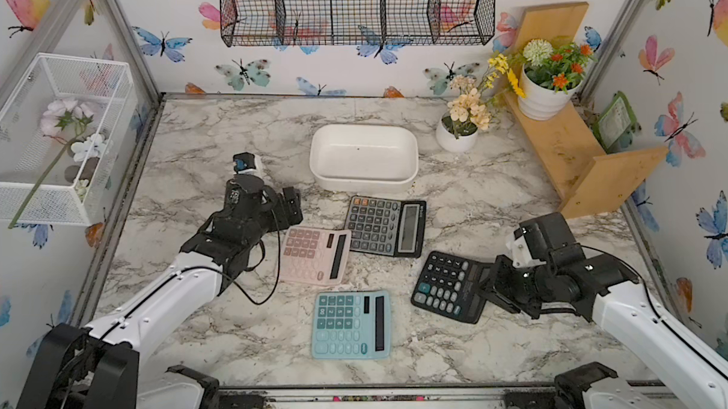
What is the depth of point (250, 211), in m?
0.679
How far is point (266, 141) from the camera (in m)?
1.140
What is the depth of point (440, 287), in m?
0.866
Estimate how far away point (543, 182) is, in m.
1.059
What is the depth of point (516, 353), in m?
0.825
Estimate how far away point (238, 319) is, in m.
0.862
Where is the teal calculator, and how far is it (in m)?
(347, 325), 0.834 m
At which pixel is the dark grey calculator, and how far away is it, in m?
(393, 226), 0.963 m
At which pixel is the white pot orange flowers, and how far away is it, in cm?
(552, 72), 99.9 cm
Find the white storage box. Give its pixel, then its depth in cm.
(345, 158), 108.8 cm
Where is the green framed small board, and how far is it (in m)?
(616, 122), 1.133 m
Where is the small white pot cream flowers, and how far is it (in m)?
(464, 119), 0.978 m
